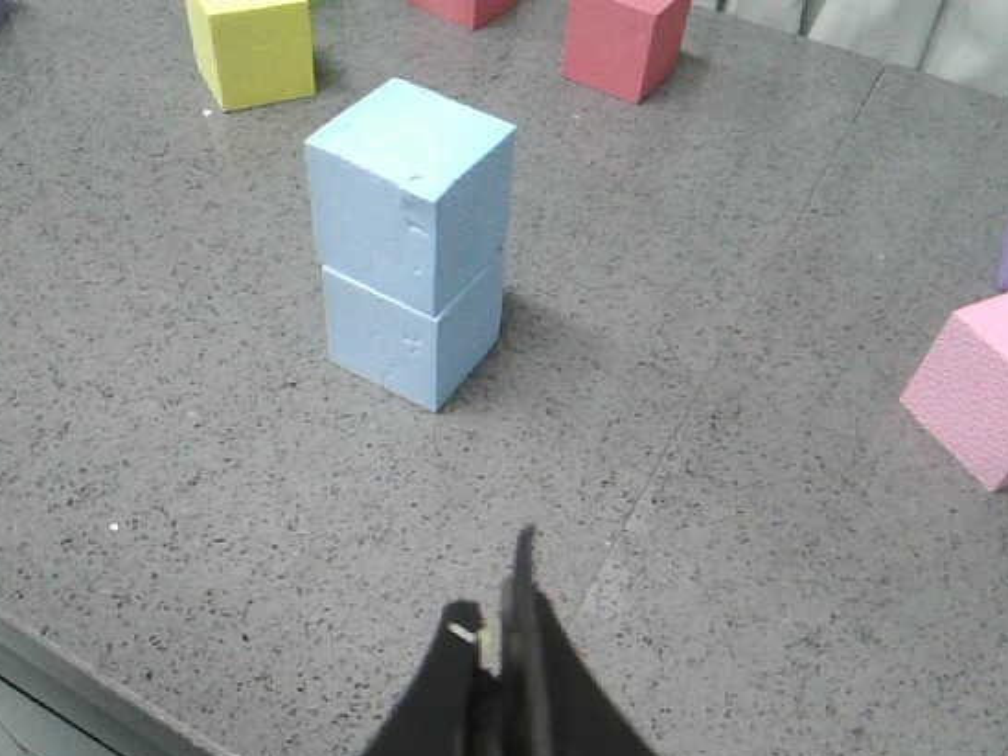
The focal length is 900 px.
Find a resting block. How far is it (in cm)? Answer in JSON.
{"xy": [992, 390], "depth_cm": 39.0}
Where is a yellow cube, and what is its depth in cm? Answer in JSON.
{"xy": [252, 45], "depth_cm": 54.1}
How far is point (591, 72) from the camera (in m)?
0.604
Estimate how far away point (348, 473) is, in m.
0.391
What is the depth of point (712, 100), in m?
0.612
